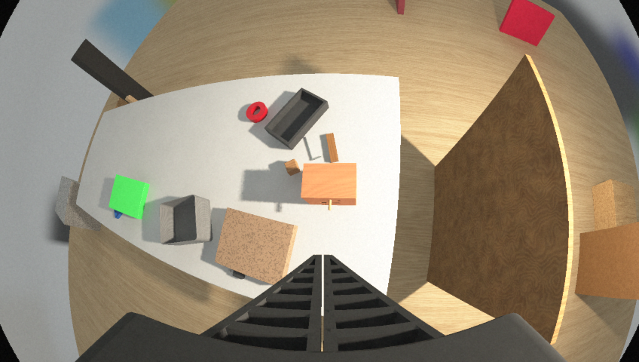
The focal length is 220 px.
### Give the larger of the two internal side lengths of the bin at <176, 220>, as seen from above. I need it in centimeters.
15.3

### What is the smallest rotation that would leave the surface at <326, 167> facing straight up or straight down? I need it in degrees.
0

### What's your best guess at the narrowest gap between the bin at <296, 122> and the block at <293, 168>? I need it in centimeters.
3.8

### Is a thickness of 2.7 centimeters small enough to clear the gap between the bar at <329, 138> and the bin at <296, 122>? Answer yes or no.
yes

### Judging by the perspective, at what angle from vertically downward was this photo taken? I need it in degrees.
19

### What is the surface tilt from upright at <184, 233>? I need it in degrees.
90

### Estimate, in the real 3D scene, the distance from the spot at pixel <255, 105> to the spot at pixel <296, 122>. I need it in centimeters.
14.9

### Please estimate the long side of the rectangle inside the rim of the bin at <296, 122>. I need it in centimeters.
14.6

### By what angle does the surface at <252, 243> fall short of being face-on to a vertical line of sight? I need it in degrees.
0

